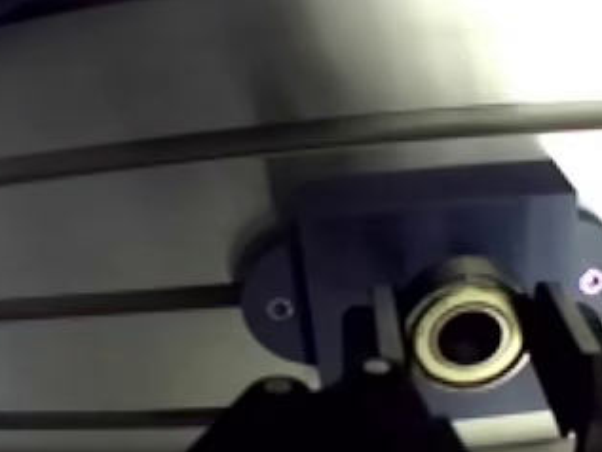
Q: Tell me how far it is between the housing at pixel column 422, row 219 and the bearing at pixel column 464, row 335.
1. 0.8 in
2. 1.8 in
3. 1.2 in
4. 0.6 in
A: 3. 1.2 in
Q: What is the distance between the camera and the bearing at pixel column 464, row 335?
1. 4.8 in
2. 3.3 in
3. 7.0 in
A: 3. 7.0 in
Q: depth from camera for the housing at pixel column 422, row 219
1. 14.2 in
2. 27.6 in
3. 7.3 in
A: 3. 7.3 in
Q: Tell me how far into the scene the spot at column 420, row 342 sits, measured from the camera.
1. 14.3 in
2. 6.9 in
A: 2. 6.9 in
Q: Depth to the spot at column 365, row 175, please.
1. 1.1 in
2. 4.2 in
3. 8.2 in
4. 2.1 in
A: 3. 8.2 in
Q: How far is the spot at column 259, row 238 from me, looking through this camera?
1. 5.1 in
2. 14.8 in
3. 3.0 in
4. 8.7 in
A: 4. 8.7 in
